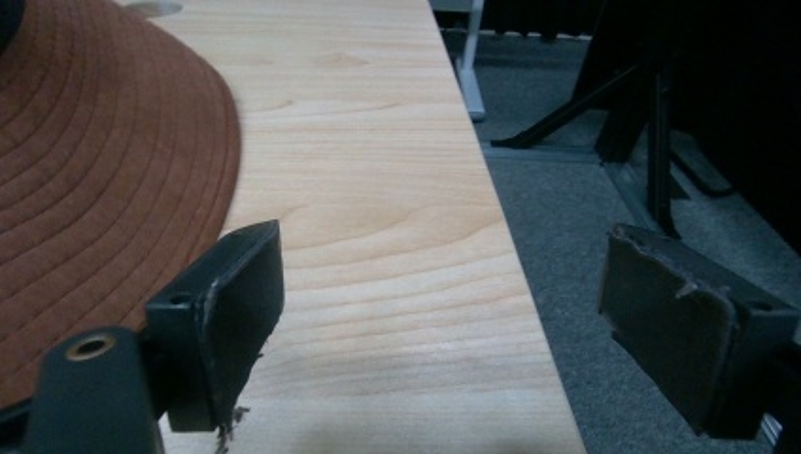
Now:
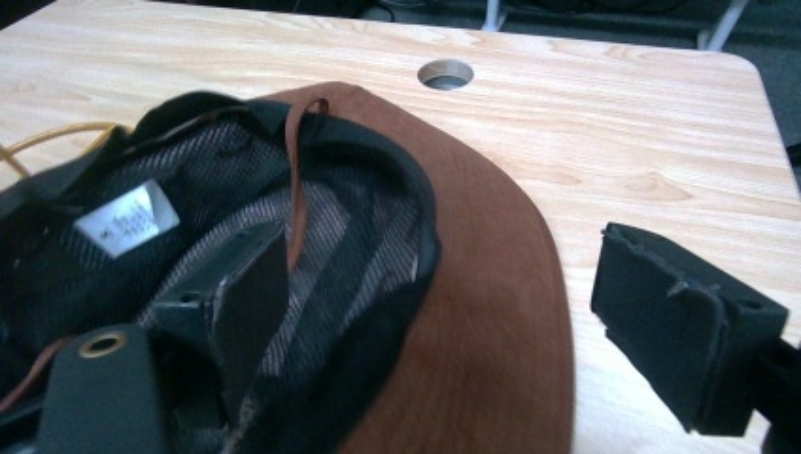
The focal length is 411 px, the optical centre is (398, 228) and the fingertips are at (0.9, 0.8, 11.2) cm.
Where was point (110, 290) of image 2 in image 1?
out of view
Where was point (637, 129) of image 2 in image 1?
[329, 31]
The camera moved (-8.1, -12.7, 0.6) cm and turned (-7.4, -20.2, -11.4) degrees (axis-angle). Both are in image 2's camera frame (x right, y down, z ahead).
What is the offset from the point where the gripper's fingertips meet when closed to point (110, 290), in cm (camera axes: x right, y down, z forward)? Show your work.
Same point in image 1: out of view, so can't triangulate
Depth ≈ 22.8 cm
Right of the camera = (x - centre x) * depth / focal length = (110 - 398) * 22.8 / 411 = -16.0 cm
Down from the camera = (y - centre y) * depth / focal length = (290 - 228) * 22.8 / 411 = 3.4 cm
Offset = (right, down, depth) - fingertips = (-16.0, 3.4, 22.8) - (0.9, 0.8, 11.2) = (-16.9, 2.6, 11.6) cm
Between the fingers? no
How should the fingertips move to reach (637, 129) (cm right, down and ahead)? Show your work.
Same point in image 1: (329, 31)
Lens distortion: small
Corrected for the turn = (329, 31) rotated by (7.4, 20.2, 11.4) degrees = (526, -40)
Disparity in y = -40 - 129 = -169 px
Pixels from centre = -40 - 228 = -268 px
Depth = (focal length * move down - pixels from centre * move ahead) / disparity = (411 * (-12.7) - (-268) * 0.6) / (-169) = (-5219.7 - (-160.8)) / (-169) = -5058.9 / (-169) = 29.9 cm
Right of the camera = (x - centre x) * depth / focal length = (637 - 398) * 29.9 / 411 = 17.4 cm
Down from the camera = (y - centre y) * depth / focal length = (129 - 228) * 29.9 / 411 = -7.2 cm
Offset = (right, down, depth) - fingertips = (17.4, -7.2, 29.9) - (0.9, 0.8, 11.2) = (16.5, -8.0, 18.7) cm
Between the fingers? no
